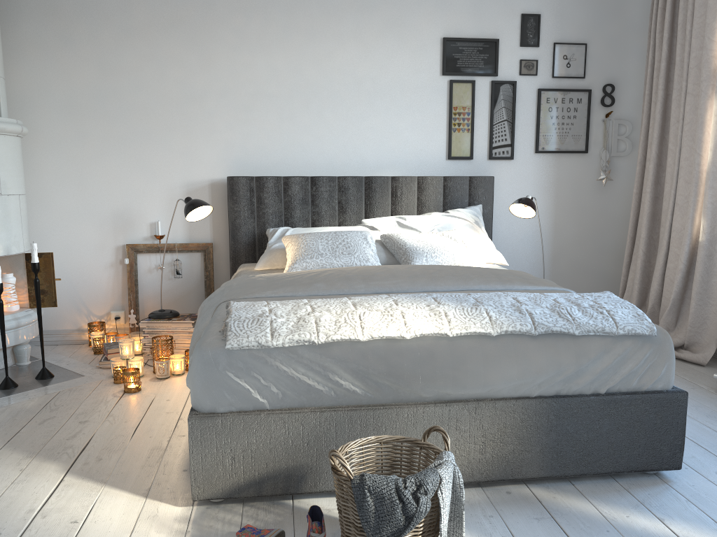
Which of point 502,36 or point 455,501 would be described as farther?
point 502,36

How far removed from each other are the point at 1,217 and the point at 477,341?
2.62m

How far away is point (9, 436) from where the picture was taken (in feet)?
8.23

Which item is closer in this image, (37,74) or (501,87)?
(37,74)

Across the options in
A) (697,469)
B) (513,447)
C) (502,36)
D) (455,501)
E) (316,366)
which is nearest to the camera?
(455,501)

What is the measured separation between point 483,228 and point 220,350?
2326mm

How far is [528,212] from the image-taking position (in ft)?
12.0

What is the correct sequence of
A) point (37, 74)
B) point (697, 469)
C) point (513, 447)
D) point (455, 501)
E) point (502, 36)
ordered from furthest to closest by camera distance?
point (502, 36), point (37, 74), point (697, 469), point (513, 447), point (455, 501)

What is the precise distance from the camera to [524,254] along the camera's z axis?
13.9 ft

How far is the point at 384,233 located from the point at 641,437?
1.88 m

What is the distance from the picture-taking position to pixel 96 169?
3810mm

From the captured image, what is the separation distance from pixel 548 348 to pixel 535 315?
0.12 metres

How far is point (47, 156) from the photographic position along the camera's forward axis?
148 inches

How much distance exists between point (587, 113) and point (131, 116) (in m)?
2.93

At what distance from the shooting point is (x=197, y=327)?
2.68 meters

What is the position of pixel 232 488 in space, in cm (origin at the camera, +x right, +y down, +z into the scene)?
(-39, 65, 194)

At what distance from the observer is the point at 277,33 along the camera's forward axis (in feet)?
12.5

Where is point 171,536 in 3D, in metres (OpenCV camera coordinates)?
(-0.54, 0.75, 1.80)

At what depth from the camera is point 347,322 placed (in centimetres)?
197

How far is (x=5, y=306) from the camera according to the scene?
3.37 metres

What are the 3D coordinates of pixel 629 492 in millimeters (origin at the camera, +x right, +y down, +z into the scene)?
(896, 705, 2055)

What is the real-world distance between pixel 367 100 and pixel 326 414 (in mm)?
2556

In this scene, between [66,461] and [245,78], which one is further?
[245,78]
